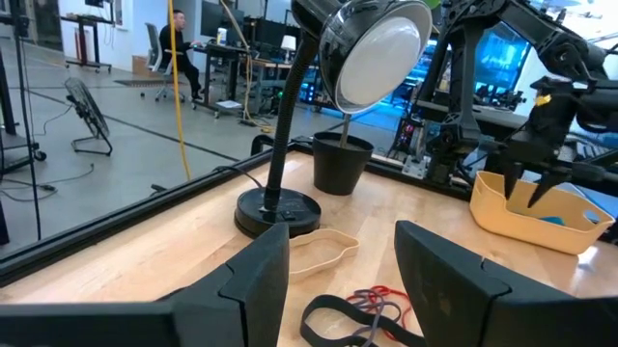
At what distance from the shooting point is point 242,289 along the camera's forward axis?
62 mm

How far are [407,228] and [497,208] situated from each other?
0.532 m

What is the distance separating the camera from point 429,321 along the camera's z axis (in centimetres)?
8.3

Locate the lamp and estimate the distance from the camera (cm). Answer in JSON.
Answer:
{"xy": [371, 48], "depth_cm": 28.8}

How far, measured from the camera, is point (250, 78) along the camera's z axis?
435.8 centimetres

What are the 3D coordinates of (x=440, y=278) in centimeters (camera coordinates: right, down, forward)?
(3.2, 2.5, 7.6)

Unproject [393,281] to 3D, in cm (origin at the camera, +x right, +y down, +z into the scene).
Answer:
(10.1, 13.0, 38.6)

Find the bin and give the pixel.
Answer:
[526, 214]

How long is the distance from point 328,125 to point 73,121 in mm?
3156

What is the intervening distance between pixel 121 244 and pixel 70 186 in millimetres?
2179

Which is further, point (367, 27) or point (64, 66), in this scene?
point (64, 66)

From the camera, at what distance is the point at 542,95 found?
0.517 m

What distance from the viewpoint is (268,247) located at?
0.276ft

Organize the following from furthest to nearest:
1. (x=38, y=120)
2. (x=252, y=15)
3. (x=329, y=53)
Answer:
1. (x=252, y=15)
2. (x=38, y=120)
3. (x=329, y=53)

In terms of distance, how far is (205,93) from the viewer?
4.480 m

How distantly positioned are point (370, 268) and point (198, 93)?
4.783m

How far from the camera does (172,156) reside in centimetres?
285.5

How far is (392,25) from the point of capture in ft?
0.944

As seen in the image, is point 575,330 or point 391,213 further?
point 391,213
